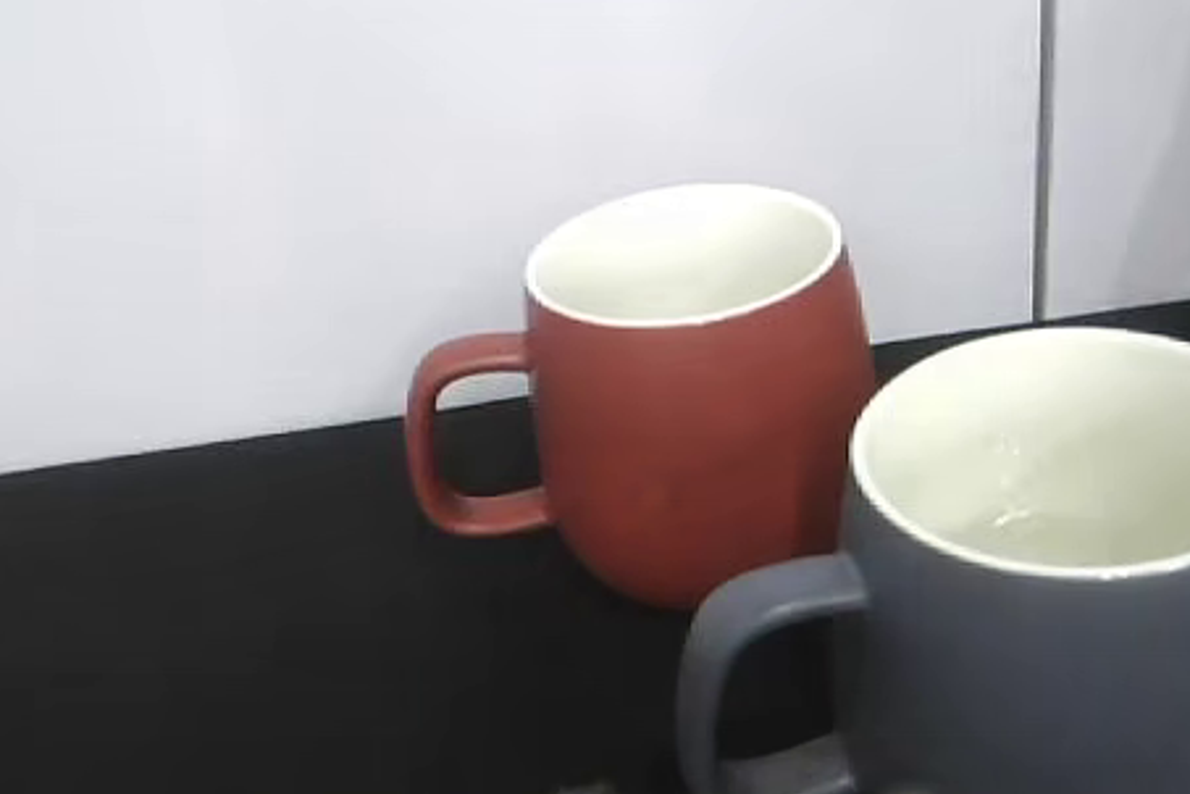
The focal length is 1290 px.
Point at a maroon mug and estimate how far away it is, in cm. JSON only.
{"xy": [692, 350], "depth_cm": 27.9}
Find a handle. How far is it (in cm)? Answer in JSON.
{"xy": [778, 784], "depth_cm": 25.8}
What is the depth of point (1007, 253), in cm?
41.1
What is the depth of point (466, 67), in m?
0.365
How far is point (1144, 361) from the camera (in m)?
0.249
